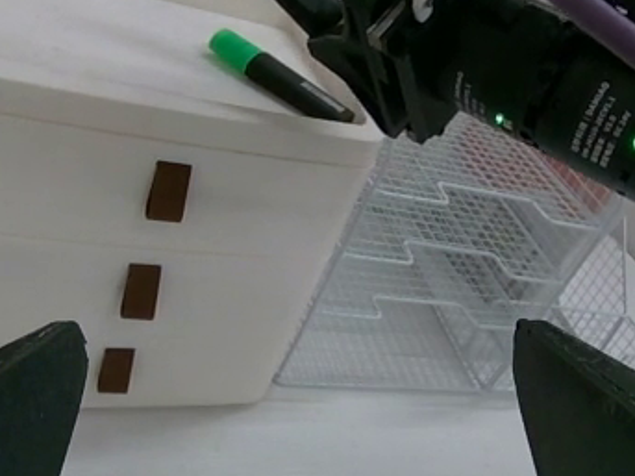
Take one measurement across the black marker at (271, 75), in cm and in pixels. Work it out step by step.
True size ≈ 10.5 cm
Opposite edges: (213, 37), (345, 123)
Size in pixels = √((345 − 213)² + (123 − 37)²) = 158 px
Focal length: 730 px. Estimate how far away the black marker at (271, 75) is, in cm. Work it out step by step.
Depth = focal length × true size / size in pixels = 730 × 10.5 / 158 = 48.5 cm
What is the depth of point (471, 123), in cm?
78.3
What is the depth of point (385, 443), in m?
0.611
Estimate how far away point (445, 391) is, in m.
0.692
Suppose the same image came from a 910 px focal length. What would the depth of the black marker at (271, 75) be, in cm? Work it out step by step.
Depth = focal length × true size / size in pixels = 910 × 10.5 / 158 = 60.5 cm
